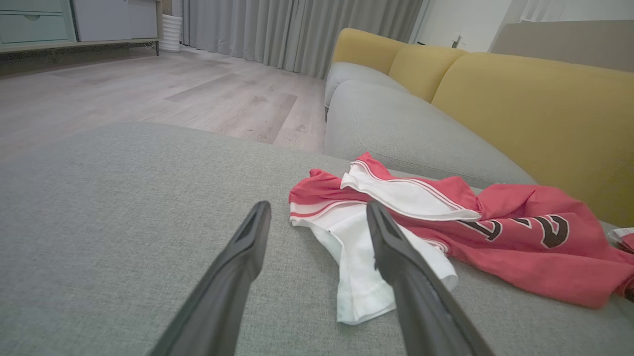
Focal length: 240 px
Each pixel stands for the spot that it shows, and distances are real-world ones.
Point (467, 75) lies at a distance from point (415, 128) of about 79.3 cm.
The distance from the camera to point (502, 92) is 93.8 cm.
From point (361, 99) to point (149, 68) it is 189.3 cm.
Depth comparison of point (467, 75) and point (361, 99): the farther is point (467, 75).
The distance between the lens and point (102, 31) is 164.7 cm.
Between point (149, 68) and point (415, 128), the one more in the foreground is point (415, 128).
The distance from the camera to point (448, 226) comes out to 22.0 cm.
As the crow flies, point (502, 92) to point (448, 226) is 103.6 cm.
